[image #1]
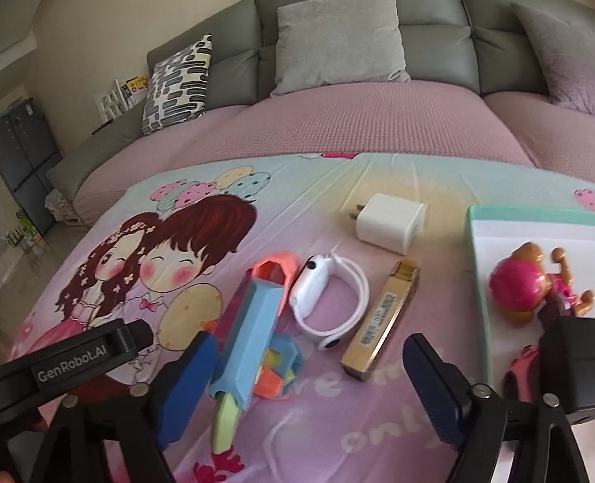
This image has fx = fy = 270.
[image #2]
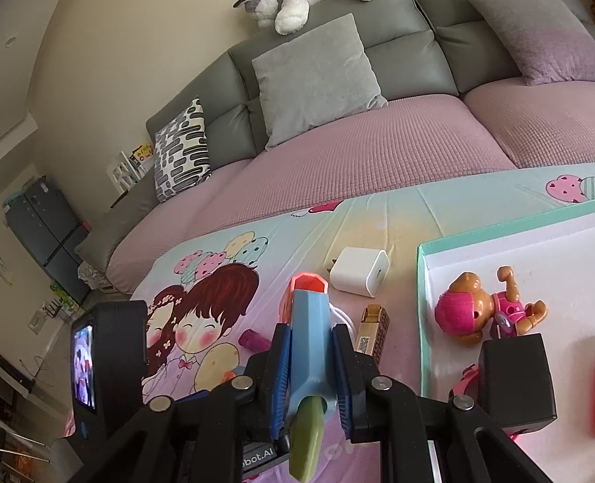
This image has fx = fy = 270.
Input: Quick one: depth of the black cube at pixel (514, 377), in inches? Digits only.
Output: 3.4
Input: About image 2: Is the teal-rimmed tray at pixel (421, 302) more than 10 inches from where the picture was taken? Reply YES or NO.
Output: NO
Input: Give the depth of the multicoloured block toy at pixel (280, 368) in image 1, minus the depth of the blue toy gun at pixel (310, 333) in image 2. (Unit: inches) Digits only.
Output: 1.3
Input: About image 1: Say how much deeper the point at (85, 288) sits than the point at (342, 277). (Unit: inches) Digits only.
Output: 3.4
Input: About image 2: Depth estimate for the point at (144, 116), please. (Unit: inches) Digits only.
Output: 58.7
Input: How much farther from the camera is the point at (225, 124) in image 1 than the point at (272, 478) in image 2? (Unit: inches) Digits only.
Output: 20.2
